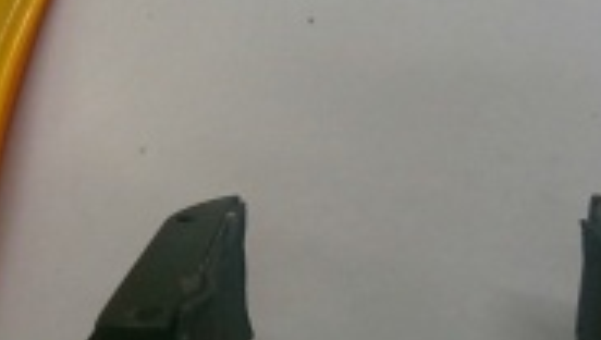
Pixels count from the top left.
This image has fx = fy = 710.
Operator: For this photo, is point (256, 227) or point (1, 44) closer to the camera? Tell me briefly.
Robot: For point (256, 227) versus point (1, 44), closer to the camera is point (256, 227).
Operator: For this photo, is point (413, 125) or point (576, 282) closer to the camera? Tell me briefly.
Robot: For point (413, 125) versus point (576, 282), closer to the camera is point (576, 282).
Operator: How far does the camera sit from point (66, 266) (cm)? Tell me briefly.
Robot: Point (66, 266) is at a depth of 14.0 centimetres.
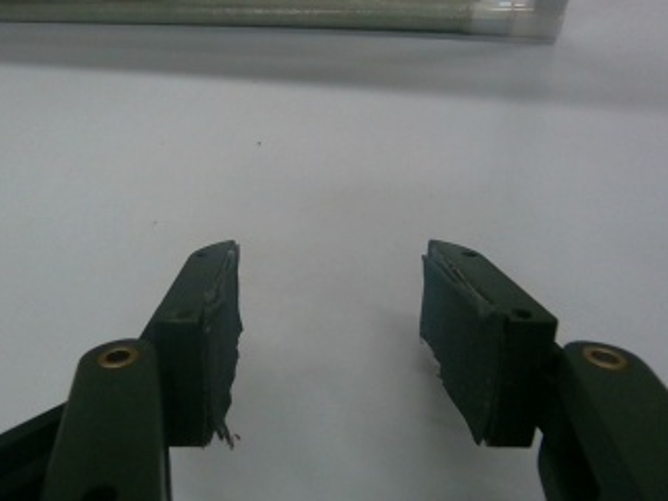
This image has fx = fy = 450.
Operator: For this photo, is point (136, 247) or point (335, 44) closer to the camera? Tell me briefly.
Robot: For point (136, 247) versus point (335, 44), closer to the camera is point (136, 247).
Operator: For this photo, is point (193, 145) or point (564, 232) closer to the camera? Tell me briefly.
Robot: For point (193, 145) versus point (564, 232), closer to the camera is point (564, 232).
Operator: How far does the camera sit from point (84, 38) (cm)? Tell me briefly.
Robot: Point (84, 38) is at a depth of 23.8 centimetres.
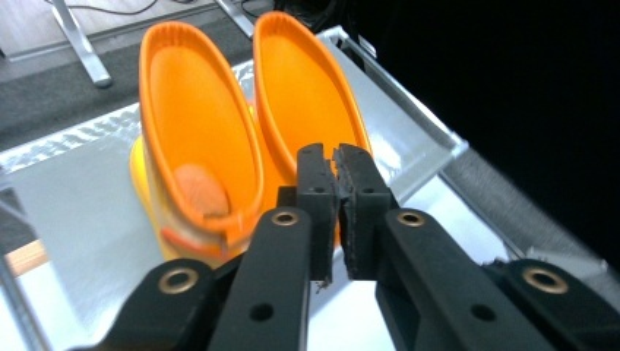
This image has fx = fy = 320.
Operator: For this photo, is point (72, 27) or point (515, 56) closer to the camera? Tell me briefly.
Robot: For point (72, 27) versus point (515, 56), closer to the camera is point (515, 56).
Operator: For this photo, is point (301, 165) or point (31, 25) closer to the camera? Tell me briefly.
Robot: For point (301, 165) versus point (31, 25), closer to the camera is point (301, 165).
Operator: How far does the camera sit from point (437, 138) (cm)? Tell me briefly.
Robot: Point (437, 138) is at a depth of 43.2 centimetres.
